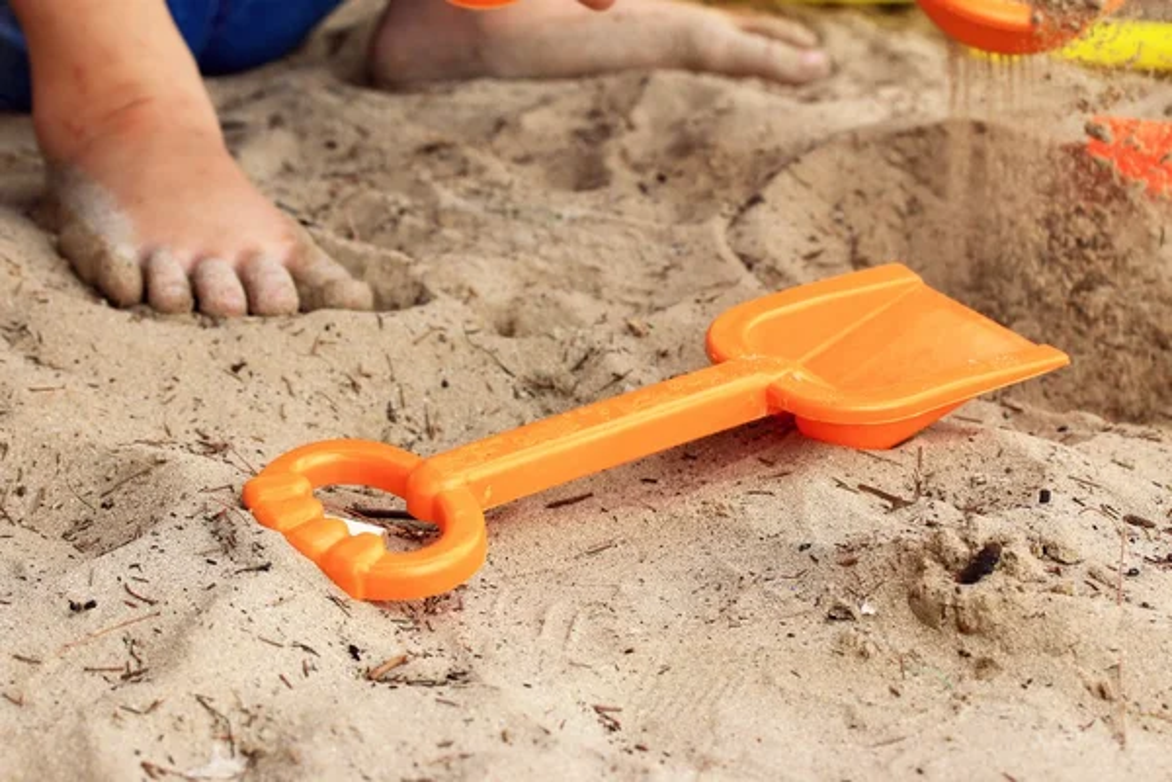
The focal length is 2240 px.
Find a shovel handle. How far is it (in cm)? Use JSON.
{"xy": [491, 477], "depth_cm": 49.3}
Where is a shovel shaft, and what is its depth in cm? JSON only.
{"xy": [598, 436], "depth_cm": 50.2}
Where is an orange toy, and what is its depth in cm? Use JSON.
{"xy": [760, 370], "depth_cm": 52.6}
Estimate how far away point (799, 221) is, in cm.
66.1
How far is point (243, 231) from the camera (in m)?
0.61
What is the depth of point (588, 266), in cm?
62.9
